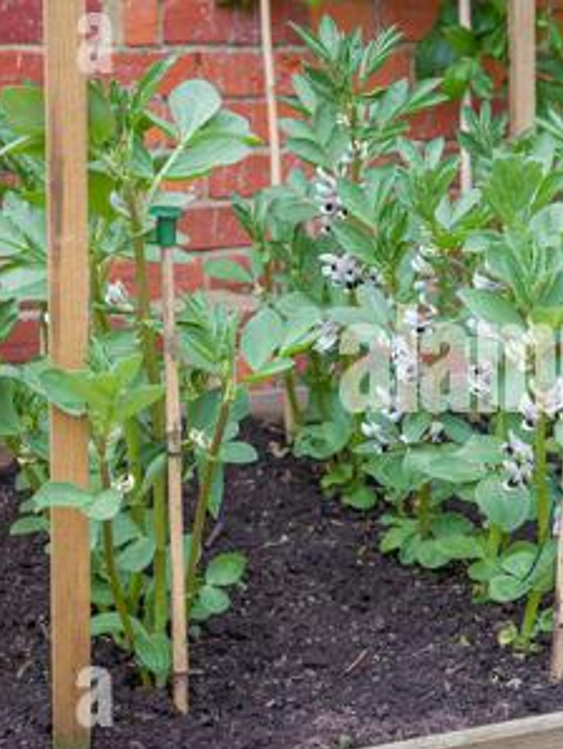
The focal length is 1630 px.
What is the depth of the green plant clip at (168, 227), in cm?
174.7
